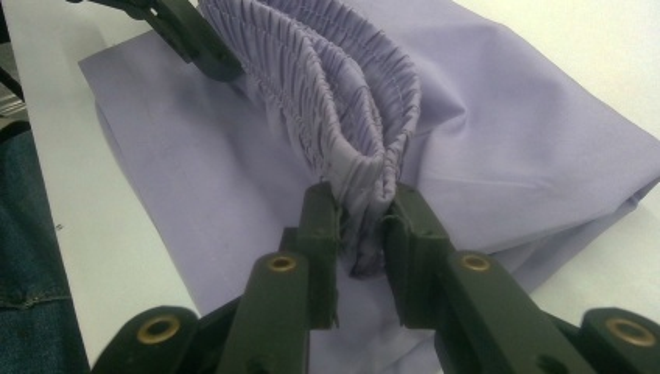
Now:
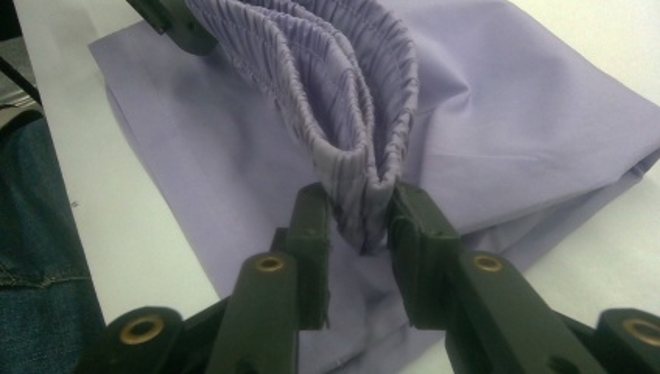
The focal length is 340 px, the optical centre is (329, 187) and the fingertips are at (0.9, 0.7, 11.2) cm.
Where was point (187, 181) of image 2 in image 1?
[177, 204]
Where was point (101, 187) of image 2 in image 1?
[88, 209]
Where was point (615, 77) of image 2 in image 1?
[611, 105]
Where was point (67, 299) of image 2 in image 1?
[50, 321]
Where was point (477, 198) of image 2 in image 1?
[473, 227]
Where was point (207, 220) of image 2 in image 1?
[196, 245]
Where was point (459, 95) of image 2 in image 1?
[456, 118]
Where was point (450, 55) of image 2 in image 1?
[448, 76]
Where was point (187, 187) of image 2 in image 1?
[177, 210]
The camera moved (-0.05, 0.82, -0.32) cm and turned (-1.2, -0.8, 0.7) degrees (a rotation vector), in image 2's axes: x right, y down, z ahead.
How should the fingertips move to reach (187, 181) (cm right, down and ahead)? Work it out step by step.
In image 1: (177, 204)
Lens distortion: small
Without the rotation = (177, 204) rotated by (1.2, 0.8, -0.7) degrees = (183, 199)
Parallax in y = 199 − 181 = 18 px
Pixels from centre = 199 − 187 = 12 px
Depth = (focal length × move down − pixels from centre × move ahead) / parallax = (340 × 0.82 − 12 × (-0.32)) / 18 = (278.8 − (-3.84)) / 18 = 282.64 / 18 = 15.7 cm
Right of the camera = (x − centre x) × depth / focal length = (187 − 329) × 15.7 / 340 = -6.6 cm
Down from the camera = (y − centre y) × depth / focal length = (181 − 187) × 15.7 / 340 = -0.3 cm
From the fingertips = (right, down, depth) − fingertips = (-6.6, -0.3, 15.7) − (0.9, 0.7, 11.2) = (-7.5, -1.0, 4.5) cm
If I closed now, would that point be between the fingertips? no
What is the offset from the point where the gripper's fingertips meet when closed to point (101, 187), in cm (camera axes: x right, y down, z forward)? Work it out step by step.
In image 1: (88, 209)
Lens distortion: small
Without the rotation = (88, 209) rotated by (1.2, 0.8, -0.7) degrees = (96, 205)
Parallax in y = 205 − 187 = 18 px
Pixels from centre = 205 − 187 = 18 px
Depth = (focal length × move down − pixels from centre × move ahead) / parallax = (340 × 0.82 − 18 × (-0.32)) / 18 = (278.8 − (-5.76)) / 18 = 284.56 / 18 = 15.8 cm
Right of the camera = (x − centre x) × depth / focal length = (101 − 329) × 15.8 / 340 = -10.6 cm
Down from the camera = (y − centre y) × depth / focal length = (187 − 187) × 15.8 / 340 = 0.0 cm
From the fingertips = (right, down, depth) − fingertips = (-10.6, 0.0, 15.8) − (0.9, 0.7, 11.2) = (-11.5, -0.7, 4.6) cm
If I closed now, would that point be between the fingertips? no
